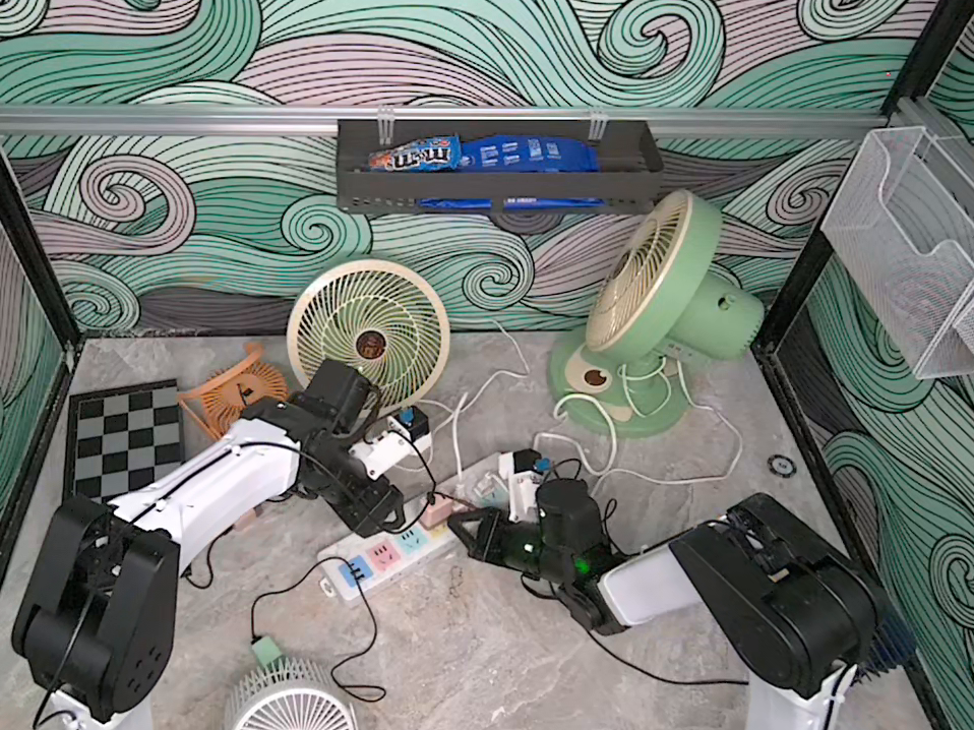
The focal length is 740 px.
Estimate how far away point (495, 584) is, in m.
0.945
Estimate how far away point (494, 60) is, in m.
0.927
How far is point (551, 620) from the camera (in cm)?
91.2
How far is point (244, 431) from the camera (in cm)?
64.3
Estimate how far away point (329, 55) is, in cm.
93.8
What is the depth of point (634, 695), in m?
0.855
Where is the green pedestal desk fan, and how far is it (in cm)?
(666, 298), 87.8 cm
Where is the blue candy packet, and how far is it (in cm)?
(481, 155), 94.2 cm
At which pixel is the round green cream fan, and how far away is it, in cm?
(388, 323), 103.4 cm
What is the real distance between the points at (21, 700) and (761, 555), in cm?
80.0
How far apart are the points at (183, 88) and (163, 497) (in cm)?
63.1
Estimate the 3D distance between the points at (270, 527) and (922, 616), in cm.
84.3
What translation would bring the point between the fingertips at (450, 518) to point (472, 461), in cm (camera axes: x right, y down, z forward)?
3.6, -6.8, 7.1
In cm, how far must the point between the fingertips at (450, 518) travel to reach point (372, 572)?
12.6
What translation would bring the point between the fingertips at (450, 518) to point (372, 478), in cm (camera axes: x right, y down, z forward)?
-10.0, -6.9, -15.1
